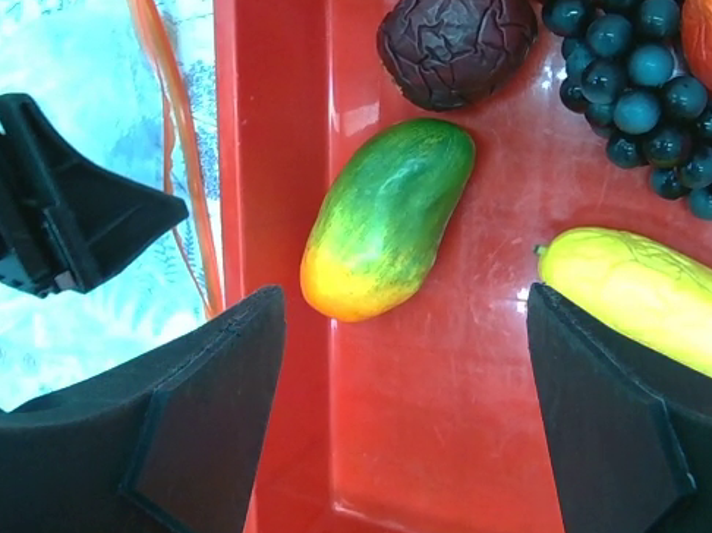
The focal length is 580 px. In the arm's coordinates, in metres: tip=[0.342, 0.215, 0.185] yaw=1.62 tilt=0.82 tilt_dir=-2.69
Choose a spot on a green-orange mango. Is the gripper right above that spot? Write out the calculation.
Green-orange mango: pixel (390, 215)
Spot straight below the gripper: (532, 222)
Error right in the picture: about -0.056 m
Error up in the picture: about 0.007 m
Picture right, in the arm's axes = (cos(yaw), sin(yaw)) = (cos(1.62), sin(1.62)) = (-0.049, 0.999)
Picture up, in the arm's axes = (-sin(yaw), cos(yaw)) = (-0.999, -0.049)
Move = error right * picture right + error up * picture up = -0.056 * (-0.049, 0.999) + 0.007 * (-0.999, -0.049) = (-0.004, -0.056) m
Goal = tip + move = (0.342, 0.215) + (-0.004, -0.056) = (0.338, 0.159) m
Length of the move = sqrt((-0.004)^2 + (-0.056)^2) = 0.056 m
Lined up (within 0.02 m)? 0.056 >= 0.02, so no
